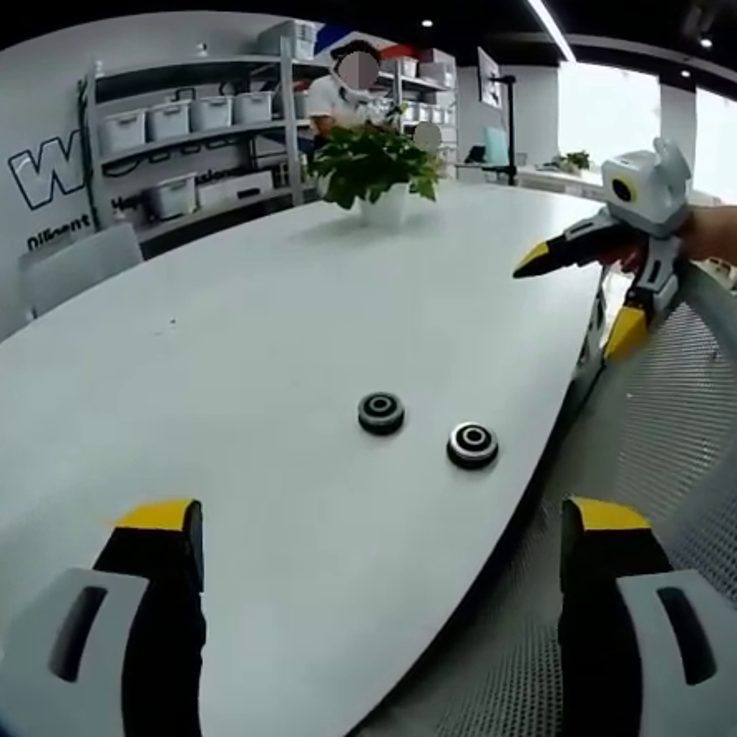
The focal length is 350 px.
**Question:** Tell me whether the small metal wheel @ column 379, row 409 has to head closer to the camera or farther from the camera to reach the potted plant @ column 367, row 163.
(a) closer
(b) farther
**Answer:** b

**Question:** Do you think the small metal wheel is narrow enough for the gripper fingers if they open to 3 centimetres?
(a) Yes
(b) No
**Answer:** b

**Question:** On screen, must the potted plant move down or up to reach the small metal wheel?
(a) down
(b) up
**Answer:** a

